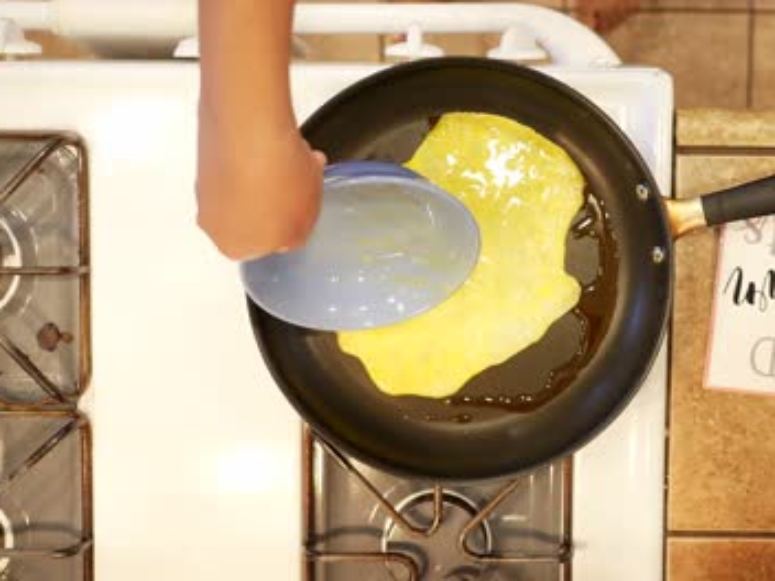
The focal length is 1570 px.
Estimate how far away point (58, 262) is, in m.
1.115
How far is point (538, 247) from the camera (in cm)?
111.2
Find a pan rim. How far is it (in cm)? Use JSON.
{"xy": [602, 348], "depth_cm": 114.1}
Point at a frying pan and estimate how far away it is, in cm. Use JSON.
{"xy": [599, 256], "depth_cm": 113.2}
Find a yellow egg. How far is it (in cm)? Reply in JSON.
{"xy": [507, 262], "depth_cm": 111.1}
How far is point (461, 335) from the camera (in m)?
1.113
